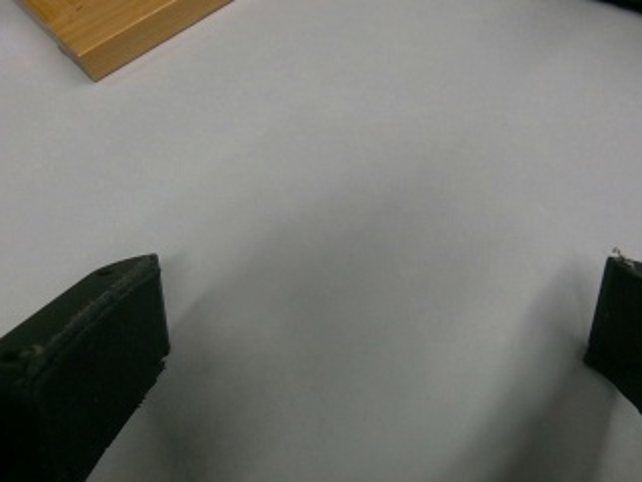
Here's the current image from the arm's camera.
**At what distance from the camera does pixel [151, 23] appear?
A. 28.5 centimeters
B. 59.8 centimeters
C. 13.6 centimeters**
C

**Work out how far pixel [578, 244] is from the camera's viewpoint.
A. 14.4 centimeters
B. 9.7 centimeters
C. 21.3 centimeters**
B

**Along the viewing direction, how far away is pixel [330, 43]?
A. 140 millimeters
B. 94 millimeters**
A

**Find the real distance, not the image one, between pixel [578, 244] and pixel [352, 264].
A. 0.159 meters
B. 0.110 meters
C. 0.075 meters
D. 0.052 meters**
D

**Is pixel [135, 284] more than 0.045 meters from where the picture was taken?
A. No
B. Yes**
B

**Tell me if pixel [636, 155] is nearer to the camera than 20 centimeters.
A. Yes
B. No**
A

